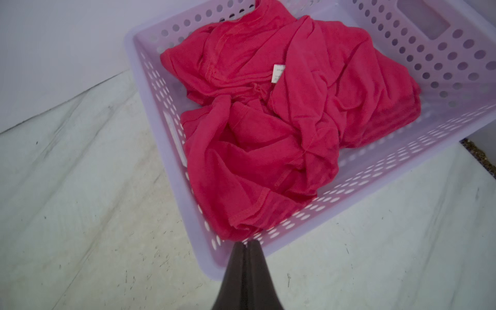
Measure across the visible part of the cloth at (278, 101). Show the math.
Physical size: about 22.3 cm
Opposite edges: (225, 21), (331, 180)
Apparent size = sqrt((331 - 225)^2 + (180 - 21)^2) = 191 px
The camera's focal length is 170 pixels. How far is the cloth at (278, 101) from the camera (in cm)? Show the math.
Depth = focal length * physical size / apparent size = 170 * 22.3 / 191 = 19.8 cm
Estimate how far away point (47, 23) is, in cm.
19.9
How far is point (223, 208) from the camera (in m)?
0.155
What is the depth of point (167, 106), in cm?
20.4
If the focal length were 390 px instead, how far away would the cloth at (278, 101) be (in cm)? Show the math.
Depth = focal length * physical size / apparent size = 390 * 22.3 / 191 = 45.5 cm
